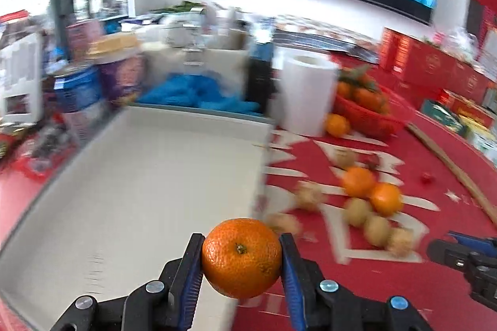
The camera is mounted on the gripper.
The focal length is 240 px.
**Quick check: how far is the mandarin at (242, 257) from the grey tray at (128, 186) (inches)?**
7.4 inches

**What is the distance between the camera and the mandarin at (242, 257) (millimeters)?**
95 millimeters

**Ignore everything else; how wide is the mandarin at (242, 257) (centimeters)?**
3.4 centimeters

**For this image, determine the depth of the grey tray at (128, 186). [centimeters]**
23.7 centimeters

